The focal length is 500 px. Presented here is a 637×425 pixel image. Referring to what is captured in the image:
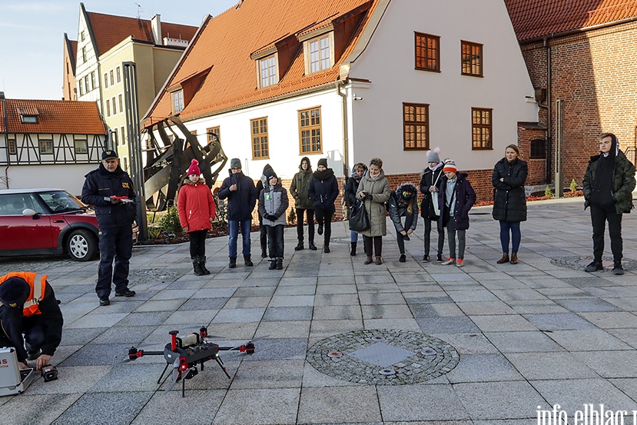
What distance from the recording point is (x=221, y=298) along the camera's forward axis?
665 centimetres

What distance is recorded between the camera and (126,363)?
14.5 ft

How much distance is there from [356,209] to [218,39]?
82.3 feet

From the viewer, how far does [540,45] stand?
80.4 ft

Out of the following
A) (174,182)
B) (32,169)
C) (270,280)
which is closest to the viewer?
(270,280)

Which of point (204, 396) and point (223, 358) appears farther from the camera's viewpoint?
point (223, 358)

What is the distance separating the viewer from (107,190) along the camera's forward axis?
21.8ft

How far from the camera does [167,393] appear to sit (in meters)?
3.80

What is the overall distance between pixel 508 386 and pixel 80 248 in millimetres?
9060

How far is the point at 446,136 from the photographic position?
779 inches

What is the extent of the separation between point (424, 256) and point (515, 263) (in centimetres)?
151

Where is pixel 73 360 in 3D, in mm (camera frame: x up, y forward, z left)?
(-1379, 4571, 2278)

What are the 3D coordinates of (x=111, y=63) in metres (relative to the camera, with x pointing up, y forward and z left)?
(13.04, 43.39, 18.16)

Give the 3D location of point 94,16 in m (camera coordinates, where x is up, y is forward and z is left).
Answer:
(19.10, 48.38, 21.81)

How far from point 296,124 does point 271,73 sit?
11.6 ft

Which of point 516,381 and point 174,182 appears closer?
point 516,381

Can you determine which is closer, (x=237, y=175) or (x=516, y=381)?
(x=516, y=381)

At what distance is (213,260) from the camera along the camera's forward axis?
9.63 metres

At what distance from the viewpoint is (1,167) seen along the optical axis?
37662mm

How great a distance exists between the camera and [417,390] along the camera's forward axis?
12.2 feet

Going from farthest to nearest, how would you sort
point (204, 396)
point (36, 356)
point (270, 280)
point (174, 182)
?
point (174, 182), point (270, 280), point (36, 356), point (204, 396)

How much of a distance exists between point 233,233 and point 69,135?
38.1m

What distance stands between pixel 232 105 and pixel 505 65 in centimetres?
1235
